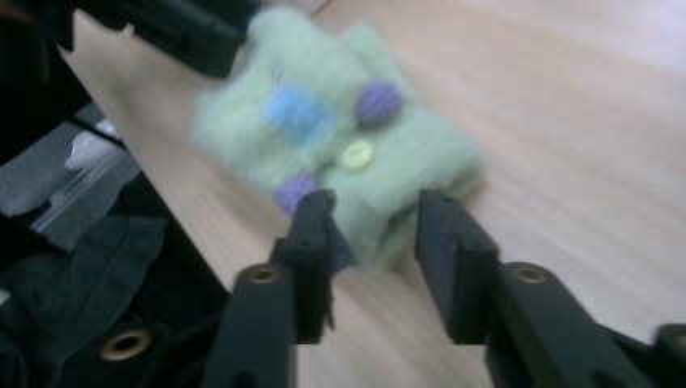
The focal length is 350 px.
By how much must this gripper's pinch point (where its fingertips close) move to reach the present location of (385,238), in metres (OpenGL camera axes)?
(0.006, -0.009, -0.007)

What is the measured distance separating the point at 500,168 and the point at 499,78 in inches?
1.93

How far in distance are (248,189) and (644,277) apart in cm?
16.1

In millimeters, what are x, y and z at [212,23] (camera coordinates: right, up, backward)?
(-51, 67, -138)

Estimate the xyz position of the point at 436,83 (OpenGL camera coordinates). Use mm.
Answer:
(46, 55, -173)

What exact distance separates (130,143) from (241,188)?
100 millimetres

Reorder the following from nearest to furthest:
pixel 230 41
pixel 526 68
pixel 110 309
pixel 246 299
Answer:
pixel 246 299
pixel 230 41
pixel 526 68
pixel 110 309

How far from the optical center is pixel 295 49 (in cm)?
13.3

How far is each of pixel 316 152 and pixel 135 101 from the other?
182mm

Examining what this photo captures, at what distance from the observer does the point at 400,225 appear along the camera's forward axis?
118 mm

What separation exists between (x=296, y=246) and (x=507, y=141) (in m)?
0.114

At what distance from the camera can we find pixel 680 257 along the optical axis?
0.368ft

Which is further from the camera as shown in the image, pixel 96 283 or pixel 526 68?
pixel 96 283

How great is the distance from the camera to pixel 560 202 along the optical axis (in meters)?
0.130

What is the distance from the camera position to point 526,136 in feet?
0.480

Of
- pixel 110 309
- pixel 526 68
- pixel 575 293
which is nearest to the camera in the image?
pixel 575 293

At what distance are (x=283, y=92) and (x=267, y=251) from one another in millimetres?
70

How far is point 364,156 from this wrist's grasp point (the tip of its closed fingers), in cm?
2.5

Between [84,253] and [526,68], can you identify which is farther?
[84,253]

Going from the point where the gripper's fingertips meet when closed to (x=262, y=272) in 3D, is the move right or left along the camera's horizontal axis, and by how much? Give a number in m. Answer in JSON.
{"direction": "left", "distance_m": 0.024}

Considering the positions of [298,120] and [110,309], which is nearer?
[298,120]

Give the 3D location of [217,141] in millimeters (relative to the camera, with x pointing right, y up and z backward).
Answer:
(-48, 20, -136)

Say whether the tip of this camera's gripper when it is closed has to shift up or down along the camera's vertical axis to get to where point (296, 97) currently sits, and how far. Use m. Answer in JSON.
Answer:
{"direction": "up", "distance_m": 0.042}

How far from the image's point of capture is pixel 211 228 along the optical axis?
0.173 meters

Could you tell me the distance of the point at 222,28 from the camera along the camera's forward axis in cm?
13.9

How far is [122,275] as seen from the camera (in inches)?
10.99

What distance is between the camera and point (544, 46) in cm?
16.4
